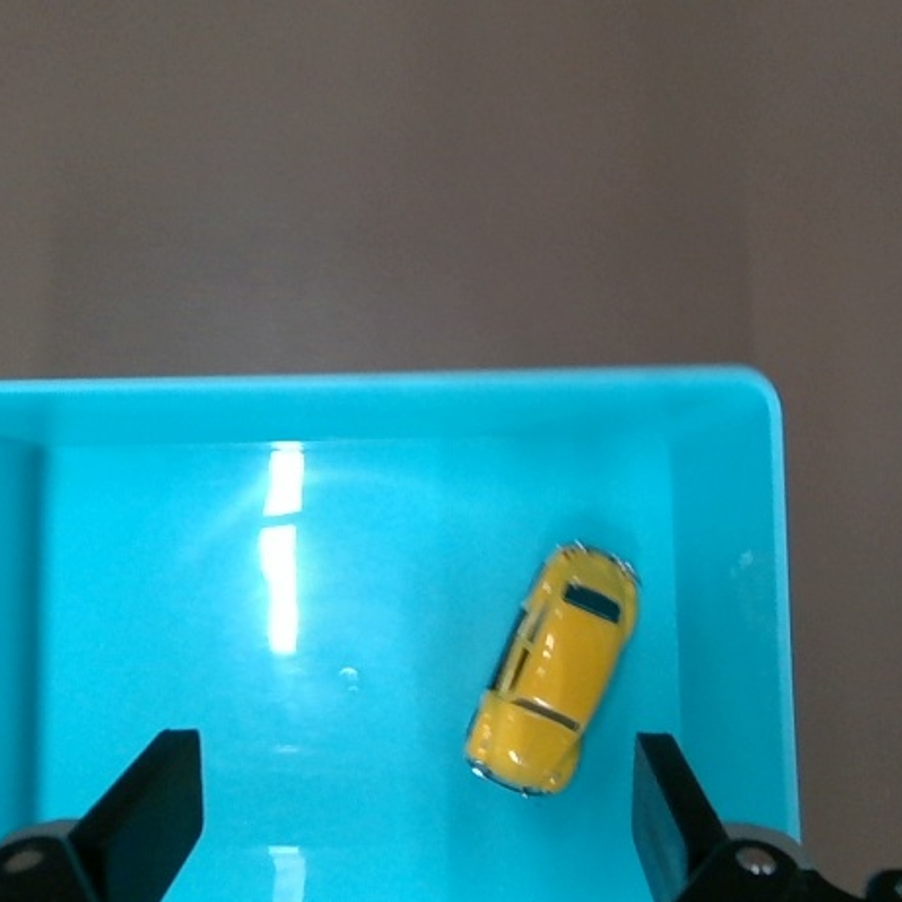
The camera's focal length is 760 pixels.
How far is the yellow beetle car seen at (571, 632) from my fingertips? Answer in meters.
0.148 m

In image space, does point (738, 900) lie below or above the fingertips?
below

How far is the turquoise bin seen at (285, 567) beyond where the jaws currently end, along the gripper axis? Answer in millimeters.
176 mm

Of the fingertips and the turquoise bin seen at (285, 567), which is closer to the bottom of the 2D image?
the fingertips

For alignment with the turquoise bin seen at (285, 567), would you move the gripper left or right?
left

